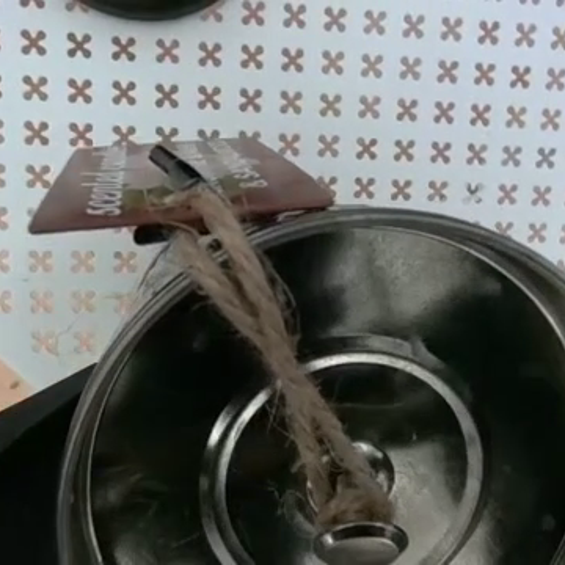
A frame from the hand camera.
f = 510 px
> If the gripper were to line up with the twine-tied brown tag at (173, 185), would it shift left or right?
The twine-tied brown tag at (173, 185)? left.
